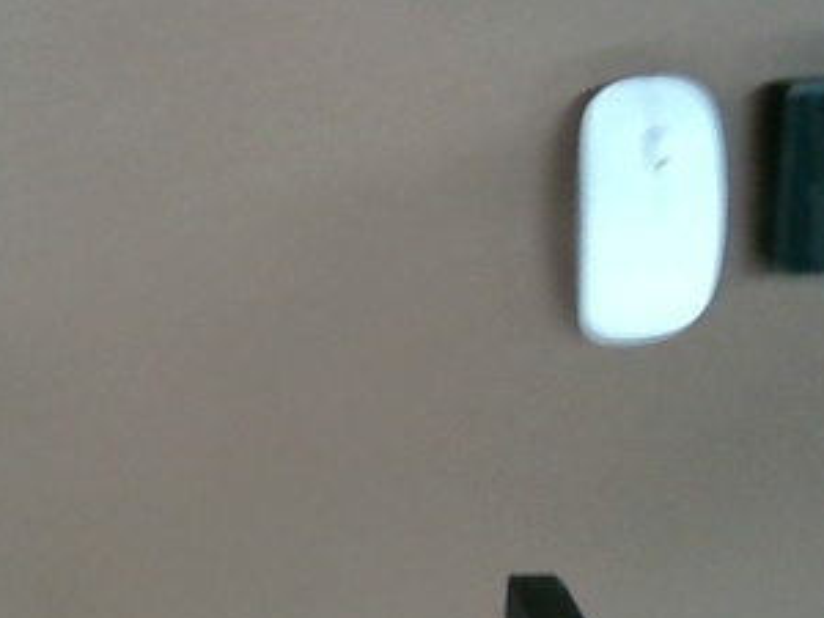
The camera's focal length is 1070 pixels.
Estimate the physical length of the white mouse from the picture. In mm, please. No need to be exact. 110 millimetres
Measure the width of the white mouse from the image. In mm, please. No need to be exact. 61 millimetres
